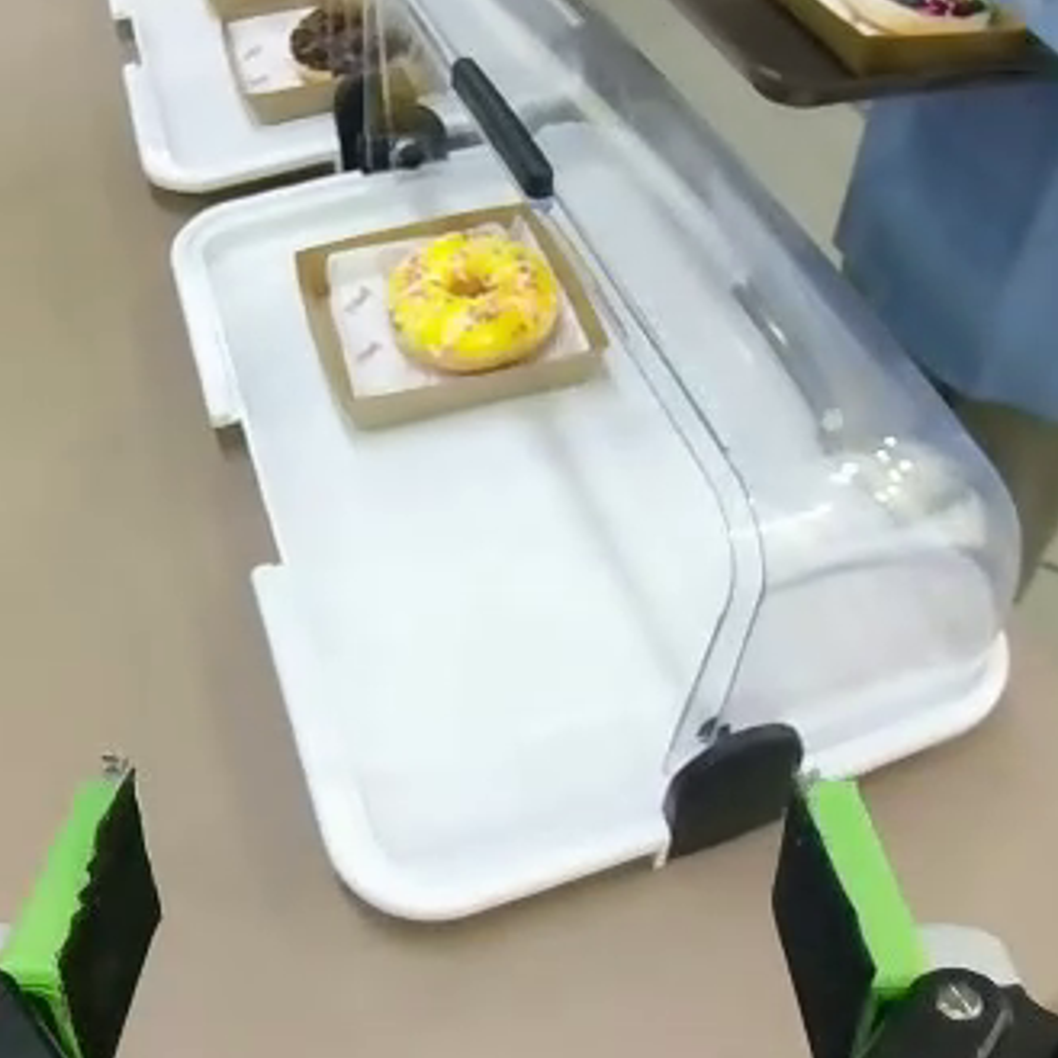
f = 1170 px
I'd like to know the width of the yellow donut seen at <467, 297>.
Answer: 0.091 metres
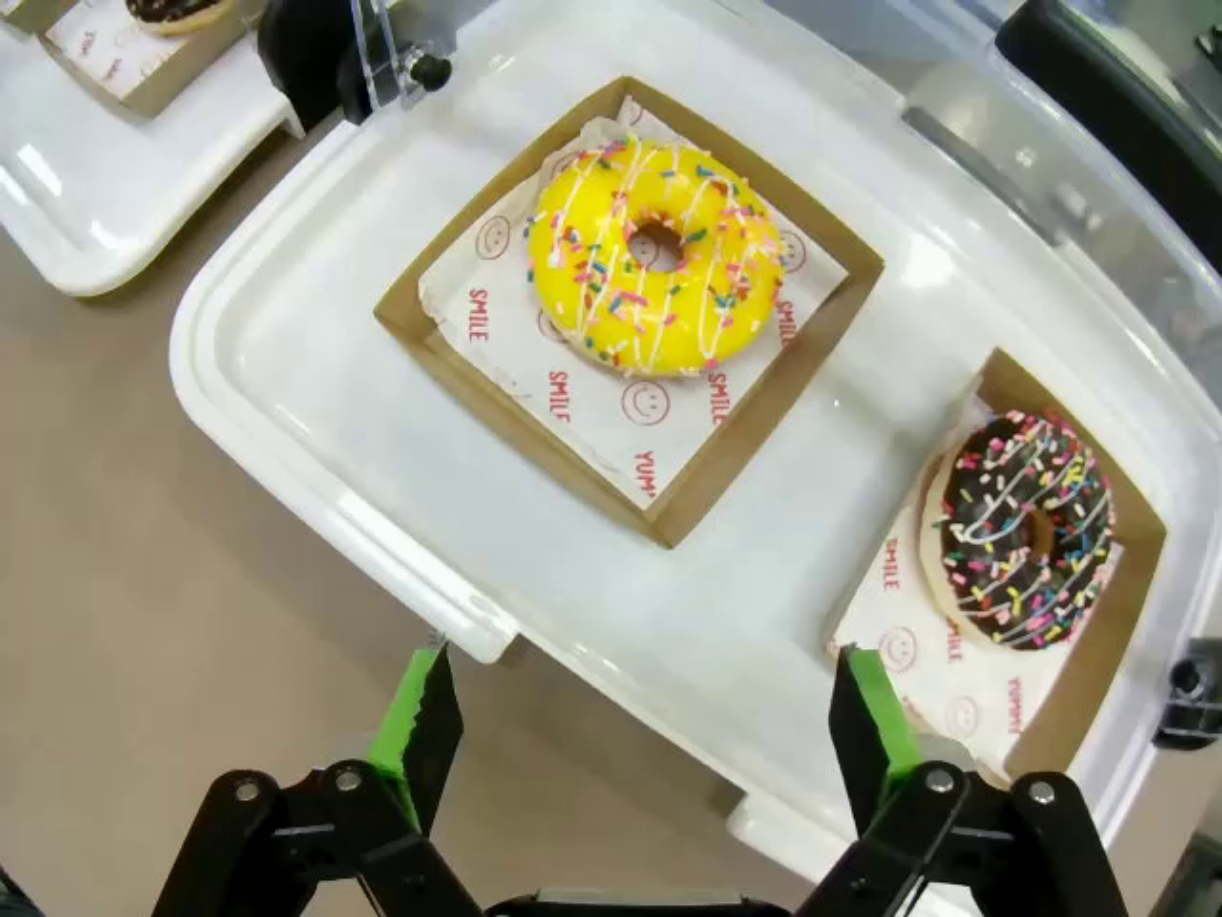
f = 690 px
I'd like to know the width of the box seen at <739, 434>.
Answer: 0.137 metres
